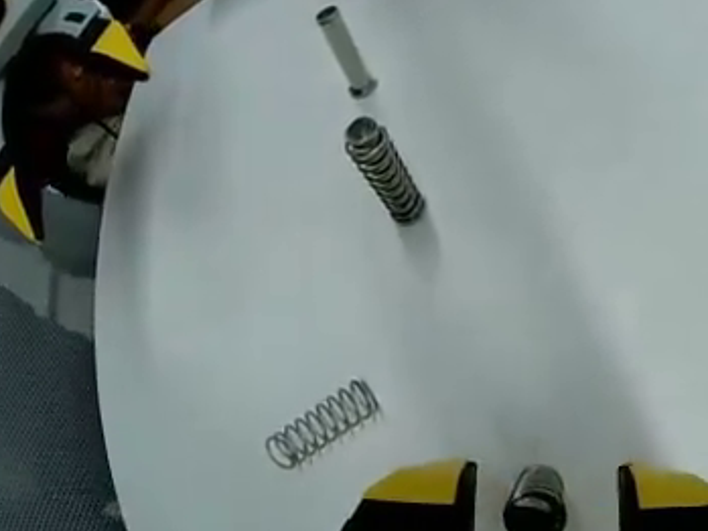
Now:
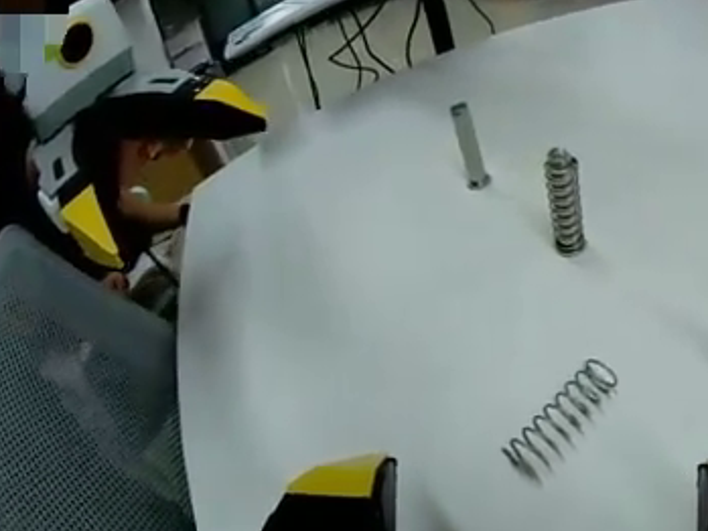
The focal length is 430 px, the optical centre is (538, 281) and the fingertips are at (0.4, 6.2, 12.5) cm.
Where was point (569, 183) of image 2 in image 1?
[382, 156]
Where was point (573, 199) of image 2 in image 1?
[393, 170]
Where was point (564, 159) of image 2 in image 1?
[372, 131]
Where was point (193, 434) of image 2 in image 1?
[104, 336]
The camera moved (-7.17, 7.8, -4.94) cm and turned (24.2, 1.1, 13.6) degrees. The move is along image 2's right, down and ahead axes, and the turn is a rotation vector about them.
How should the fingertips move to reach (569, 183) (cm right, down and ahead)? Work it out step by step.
Match in image 1: (382, 156)
Lens distortion: noticeable, but triangulation still works here
With the camera's turn undone = (382, 156) rotated by (-24.2, -1.1, -13.6) degrees = (371, 380)
Parallax in x = 371 - 569 = -198 px
Pixels from centre = 371 - 538 = -167 px
Depth = (focal length * move right - pixels from centre * move ahead) / parallax = (430 * (-7.17) - (-167) * (-4.94)) / (-198) = (-3083.1 - 824.98) / (-198) = -3908.08 / (-198) = 19.7 cm
Right of the camera = (x - centre x) * depth / focal length = (569 - 538) * 19.7 / 430 = 1.4 cm
Down from the camera = (y - centre y) * depth / focal length = (183 - 281) * 19.7 / 430 = -4.5 cm
Offset = (right, down, depth) - fingertips = (1.4, -4.5, 19.7) - (0.4, 6.2, 12.5) = (1.0, -10.7, 7.2) cm
Is that point where the fingertips would close? no
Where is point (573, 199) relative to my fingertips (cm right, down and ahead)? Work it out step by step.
Match in image 1: (393, 170)
Lens distortion: small
With the camera's turn undone = (393, 170) rotated by (-24.2, -1.1, -13.6) degrees = (384, 392)
Parallax in y = 392 - 199 = 193 px
Pixels from centre = 392 - 281 = 111 px
Depth = (focal length * move down - pixels from centre * move ahead) / parallax = (430 * 7.8 - 111 * (-4.94)) / 193 = (3354 - (-548.34)) / 193 = 3902.34 / 193 = 20.2 cm
Right of the camera = (x - centre x) * depth / focal length = (573 - 538) * 20.2 / 430 = 1.6 cm
Down from the camera = (y - centre y) * depth / focal length = (199 - 281) * 20.2 / 430 = -3.9 cm
Offset = (right, down, depth) - fingertips = (1.6, -3.9, 20.2) - (0.4, 6.2, 12.5) = (1.2, -10.1, 7.7) cm
Is that point where the fingertips would close? no
